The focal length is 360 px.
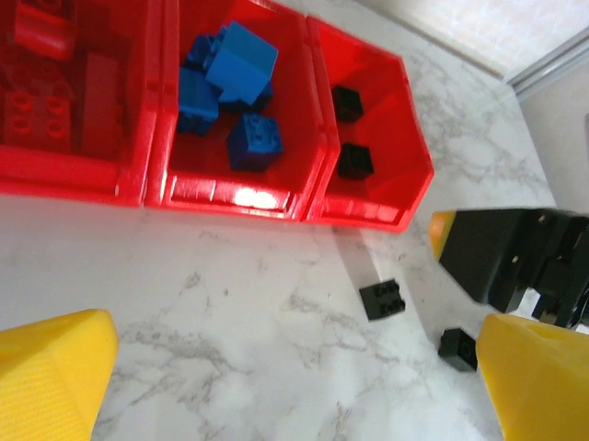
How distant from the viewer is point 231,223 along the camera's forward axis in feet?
0.972

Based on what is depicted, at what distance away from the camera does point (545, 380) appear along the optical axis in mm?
70

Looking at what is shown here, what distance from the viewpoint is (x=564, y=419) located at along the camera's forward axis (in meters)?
0.066

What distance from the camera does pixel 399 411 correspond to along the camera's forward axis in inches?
12.33

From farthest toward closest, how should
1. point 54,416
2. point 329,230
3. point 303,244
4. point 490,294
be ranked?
point 329,230
point 303,244
point 490,294
point 54,416

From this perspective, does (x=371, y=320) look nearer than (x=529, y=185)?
Yes

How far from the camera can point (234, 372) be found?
0.255 meters

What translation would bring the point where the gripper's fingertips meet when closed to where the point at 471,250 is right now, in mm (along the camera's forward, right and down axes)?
(114, 103, -11)

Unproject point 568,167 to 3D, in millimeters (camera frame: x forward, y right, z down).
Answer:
(672, 519, -97)

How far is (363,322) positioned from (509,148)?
1.570 ft

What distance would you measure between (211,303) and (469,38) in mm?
666

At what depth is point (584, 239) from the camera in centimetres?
17.3

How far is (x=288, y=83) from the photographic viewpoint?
310 millimetres

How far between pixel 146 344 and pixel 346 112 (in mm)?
295

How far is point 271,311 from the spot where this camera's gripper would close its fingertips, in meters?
0.197

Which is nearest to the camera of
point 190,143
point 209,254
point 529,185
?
point 209,254

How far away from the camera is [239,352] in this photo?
0.262 metres

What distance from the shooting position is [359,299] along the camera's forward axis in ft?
1.098

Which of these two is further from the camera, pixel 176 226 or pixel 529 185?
pixel 529 185

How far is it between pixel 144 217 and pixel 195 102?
9.6 cm

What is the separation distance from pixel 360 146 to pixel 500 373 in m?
0.309

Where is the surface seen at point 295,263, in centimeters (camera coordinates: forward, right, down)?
(31.4, 0.2, 3.9)

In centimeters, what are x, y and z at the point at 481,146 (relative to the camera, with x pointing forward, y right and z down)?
(56.9, 30.0, -11.5)

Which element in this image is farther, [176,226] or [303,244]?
[303,244]

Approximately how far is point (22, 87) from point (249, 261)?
19.3 centimetres

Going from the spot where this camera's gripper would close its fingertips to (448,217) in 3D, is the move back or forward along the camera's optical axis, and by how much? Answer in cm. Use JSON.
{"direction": "forward", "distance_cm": 12.8}

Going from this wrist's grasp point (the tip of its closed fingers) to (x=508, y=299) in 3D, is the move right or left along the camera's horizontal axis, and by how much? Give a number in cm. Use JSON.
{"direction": "right", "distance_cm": 11.8}
